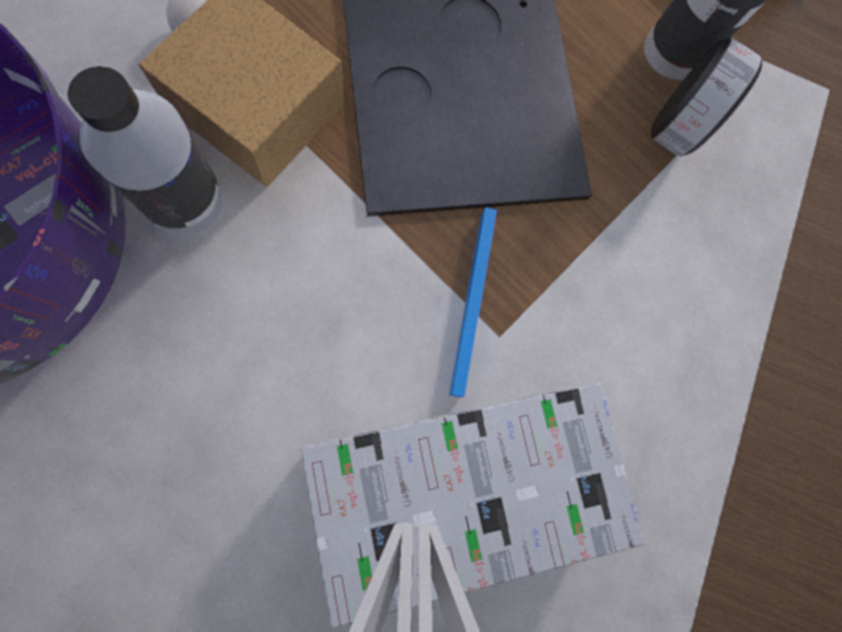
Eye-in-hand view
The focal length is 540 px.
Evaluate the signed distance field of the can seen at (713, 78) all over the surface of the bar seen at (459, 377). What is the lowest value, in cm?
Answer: 14
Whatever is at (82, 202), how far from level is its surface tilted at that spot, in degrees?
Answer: 88
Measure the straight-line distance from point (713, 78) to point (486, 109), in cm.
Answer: 17
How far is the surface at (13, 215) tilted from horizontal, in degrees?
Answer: 0
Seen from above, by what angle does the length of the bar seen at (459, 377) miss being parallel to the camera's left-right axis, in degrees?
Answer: 79
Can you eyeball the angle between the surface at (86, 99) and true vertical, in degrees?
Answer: 90
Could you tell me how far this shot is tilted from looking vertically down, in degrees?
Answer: 13
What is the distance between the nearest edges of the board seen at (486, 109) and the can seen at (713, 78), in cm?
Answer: 5
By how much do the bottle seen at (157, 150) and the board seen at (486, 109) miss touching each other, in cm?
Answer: 11
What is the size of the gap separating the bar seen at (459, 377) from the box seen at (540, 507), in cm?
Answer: 1
